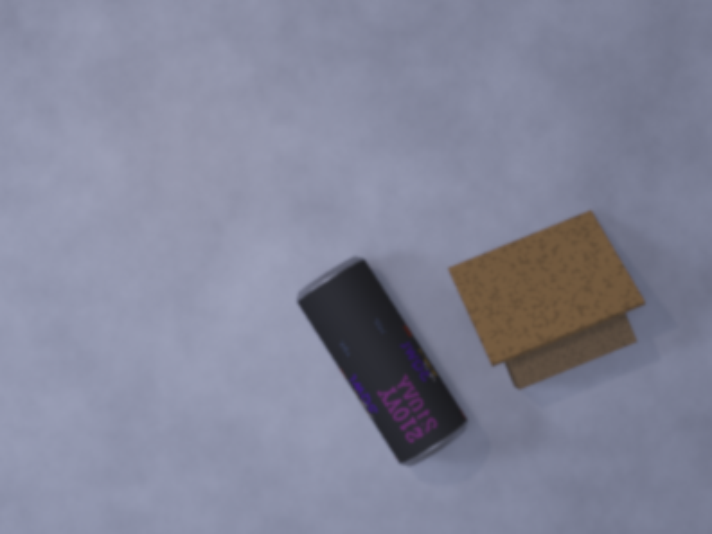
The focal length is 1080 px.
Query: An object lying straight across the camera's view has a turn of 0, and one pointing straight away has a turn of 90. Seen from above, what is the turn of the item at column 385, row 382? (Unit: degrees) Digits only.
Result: 57
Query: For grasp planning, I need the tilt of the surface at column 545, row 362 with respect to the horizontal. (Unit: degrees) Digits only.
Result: 0
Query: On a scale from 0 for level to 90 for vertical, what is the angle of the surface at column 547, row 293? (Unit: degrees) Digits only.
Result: 34
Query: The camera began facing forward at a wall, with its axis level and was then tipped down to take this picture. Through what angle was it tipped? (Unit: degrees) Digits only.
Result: 86
